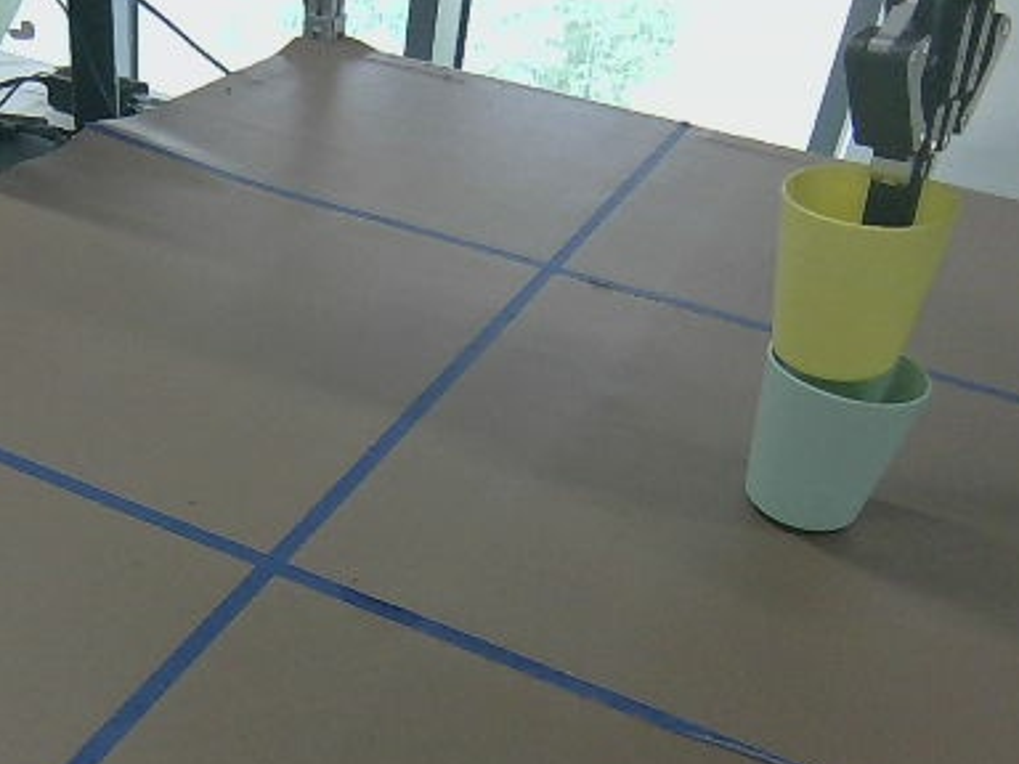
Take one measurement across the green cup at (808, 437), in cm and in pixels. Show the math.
True size: about 6.9 cm
Endpoints: (752, 429), (898, 452)
Apparent size = sqrt((898 - 752)^2 + (452 - 429)^2) = 148 px
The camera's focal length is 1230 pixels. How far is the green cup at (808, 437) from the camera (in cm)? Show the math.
Depth = focal length * true size / apparent size = 1230 * 6.9 / 148 = 57.3 cm
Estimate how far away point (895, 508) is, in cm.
65.5
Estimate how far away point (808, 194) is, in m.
0.573
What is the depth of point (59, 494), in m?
0.599
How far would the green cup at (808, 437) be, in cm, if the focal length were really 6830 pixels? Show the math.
Depth = focal length * true size / apparent size = 6830 * 6.9 / 148 = 318.4 cm
